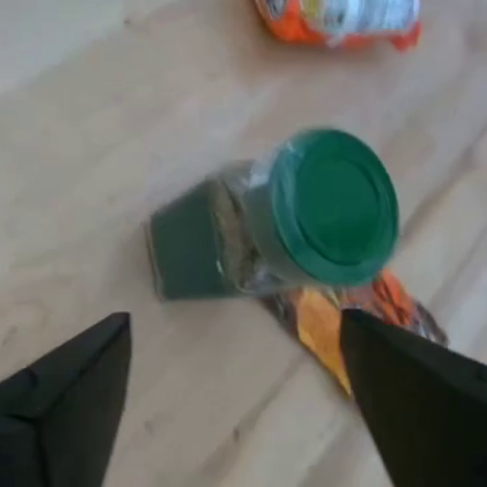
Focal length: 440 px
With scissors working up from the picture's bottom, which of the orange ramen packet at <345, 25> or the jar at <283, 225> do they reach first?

the jar

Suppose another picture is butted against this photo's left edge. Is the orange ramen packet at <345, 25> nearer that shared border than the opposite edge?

no

